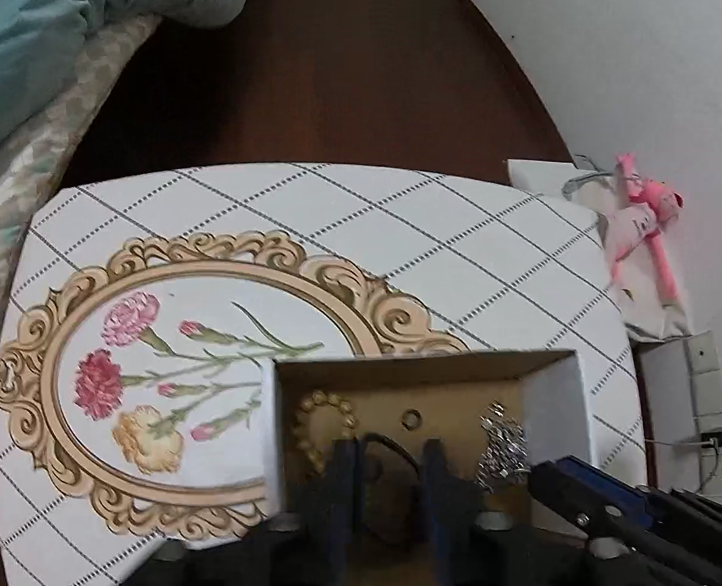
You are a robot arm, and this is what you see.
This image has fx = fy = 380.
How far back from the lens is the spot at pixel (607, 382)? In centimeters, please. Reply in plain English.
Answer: The spot at pixel (607, 382) is at a depth of 26.8 centimeters.
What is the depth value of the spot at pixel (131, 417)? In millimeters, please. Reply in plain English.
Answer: The spot at pixel (131, 417) lies at roughly 205 millimeters from the camera.
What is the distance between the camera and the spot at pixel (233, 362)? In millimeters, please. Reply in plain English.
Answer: From the lens, the spot at pixel (233, 362) is about 232 millimeters away.
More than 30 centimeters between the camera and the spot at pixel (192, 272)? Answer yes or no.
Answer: No
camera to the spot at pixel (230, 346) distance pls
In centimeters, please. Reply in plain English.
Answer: In this image, the depth of the spot at pixel (230, 346) is roughly 23.6 centimeters.
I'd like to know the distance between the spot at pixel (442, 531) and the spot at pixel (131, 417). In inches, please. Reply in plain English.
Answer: A string stretched from the spot at pixel (442, 531) to the spot at pixel (131, 417) would measure 8.6 inches.
